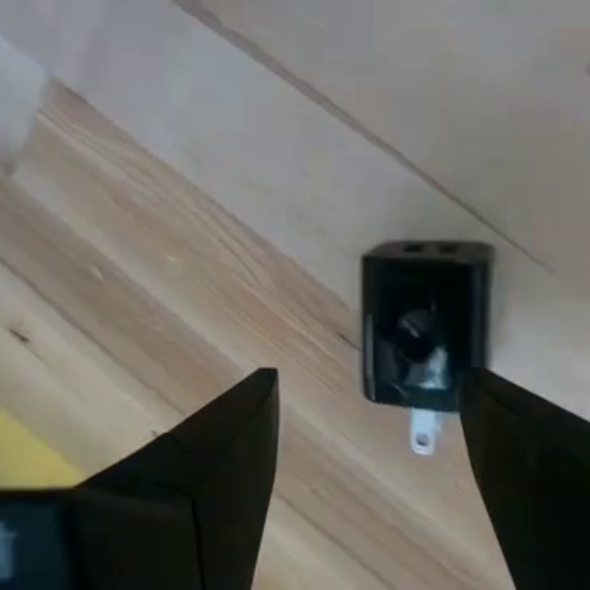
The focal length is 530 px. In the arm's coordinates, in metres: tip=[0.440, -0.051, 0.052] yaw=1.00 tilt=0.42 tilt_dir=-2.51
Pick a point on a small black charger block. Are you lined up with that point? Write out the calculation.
Small black charger block: at (426, 277)
Where the gripper would land: (403, 360)
Offset right in the image ≈ 0.006 m
Offset up in the image ≈ 0.020 m
Image right, in the arm's axes = (cos(yaw), sin(yaw)) = (cos(1.00), sin(1.00)) = (0.540, 0.841)
Image up, in the arm's axes = (-sin(yaw), cos(yaw)) = (-0.841, 0.540)
Move = offset right · image right + offset up · image up = 0.006 · (0.540, 0.841) + 0.020 · (-0.841, 0.540) = (-0.014, 0.016) m
Target = tip + move = (0.440, -0.051) + (-0.014, 0.016) = (0.426, -0.035) m
Distance to move = √((-0.014)² + 0.016²) = 0.021 m
Lined up (within 0.02 m)? 0.021 ≥ 0.02, so no
